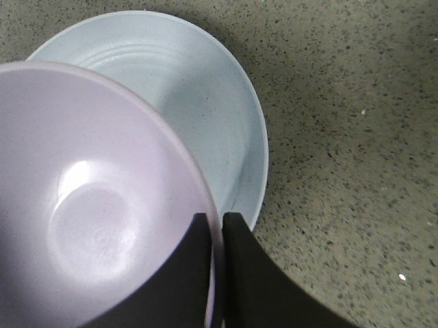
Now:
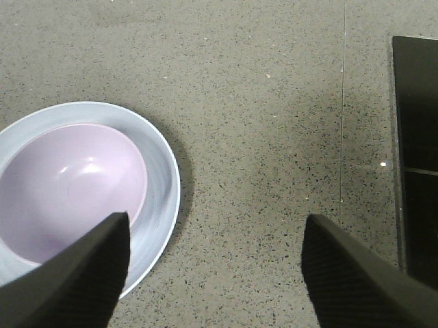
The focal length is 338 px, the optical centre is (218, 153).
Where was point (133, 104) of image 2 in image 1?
[205, 13]
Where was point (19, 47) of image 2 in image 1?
out of view
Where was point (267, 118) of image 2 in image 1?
[422, 42]
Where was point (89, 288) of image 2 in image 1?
on the gripper
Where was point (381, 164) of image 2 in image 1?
out of view
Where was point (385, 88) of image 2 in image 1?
out of view
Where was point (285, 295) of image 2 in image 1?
out of view
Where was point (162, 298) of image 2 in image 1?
hidden
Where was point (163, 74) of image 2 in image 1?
out of view
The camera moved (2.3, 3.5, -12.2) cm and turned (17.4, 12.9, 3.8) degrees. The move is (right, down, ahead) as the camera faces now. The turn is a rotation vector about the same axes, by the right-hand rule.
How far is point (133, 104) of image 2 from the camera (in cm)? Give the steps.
Same point in image 1: (205, 13)
Lens distortion: small
Corrected for the turn = (205, 13) rotated by (-17.4, -12.9, -3.8) degrees = (124, 124)
Disparity in y = 124 - 104 = 20 px
Pixels from centre = 124 - 153 = -29 px
Depth = (focal length * move down - pixels from centre * move ahead) / disparity = (338 * 3.5 - (-29) * (-12.2)) / 20 = (1183 - 353.8) / 20 = 829.2 / 20 = 41.5 cm
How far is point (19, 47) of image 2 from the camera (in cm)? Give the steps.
Same point in image 1: out of view, so can't triangulate
Depth by eye: about 46.5 cm
